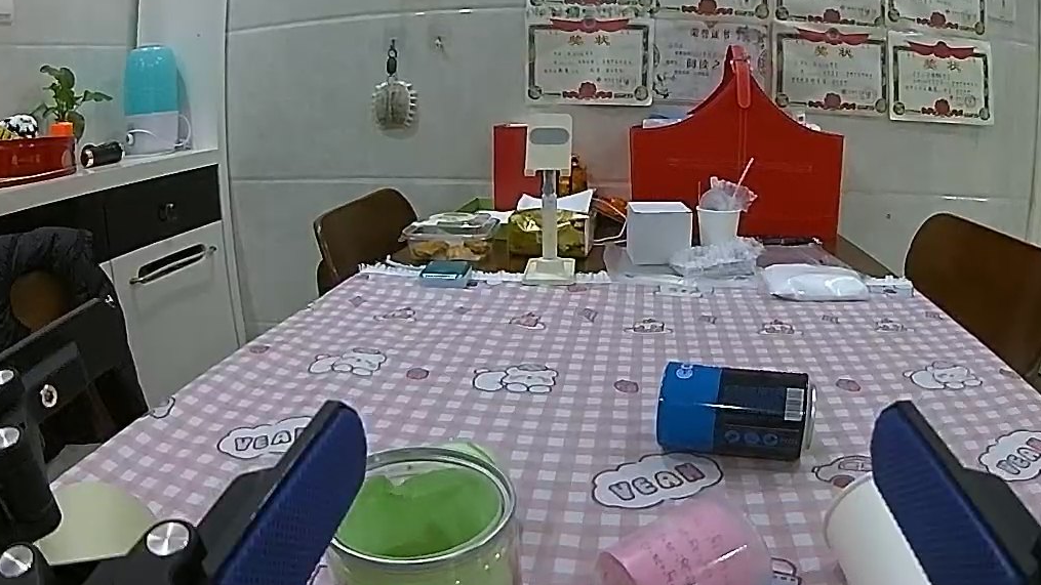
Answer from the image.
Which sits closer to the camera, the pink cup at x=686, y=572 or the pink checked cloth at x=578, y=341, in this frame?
pink cup
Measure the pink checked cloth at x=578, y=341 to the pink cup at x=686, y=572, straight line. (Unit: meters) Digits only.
0.427
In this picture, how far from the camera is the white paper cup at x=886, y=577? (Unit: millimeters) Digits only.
251
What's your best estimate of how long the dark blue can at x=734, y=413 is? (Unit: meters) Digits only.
0.110
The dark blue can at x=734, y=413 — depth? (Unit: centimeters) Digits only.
42.6
